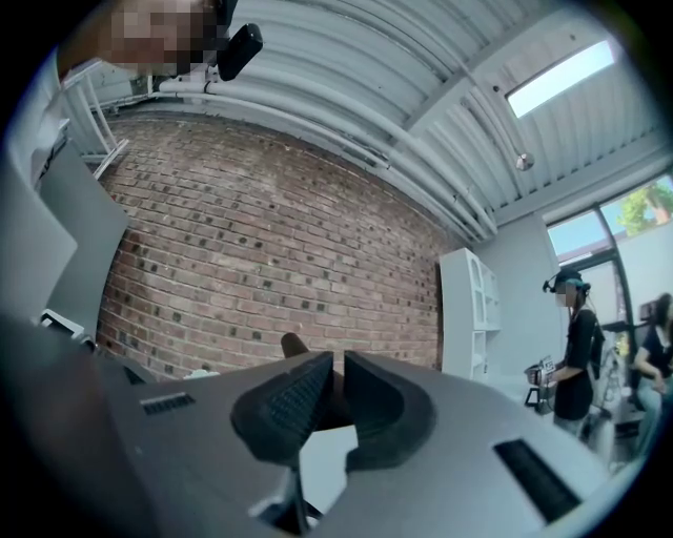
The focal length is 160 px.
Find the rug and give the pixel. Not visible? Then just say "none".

none

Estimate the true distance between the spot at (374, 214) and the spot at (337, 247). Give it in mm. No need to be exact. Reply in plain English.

Looks like 460 millimetres.

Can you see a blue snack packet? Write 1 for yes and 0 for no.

0

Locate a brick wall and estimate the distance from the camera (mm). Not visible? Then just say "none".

(263, 251), 726 millimetres

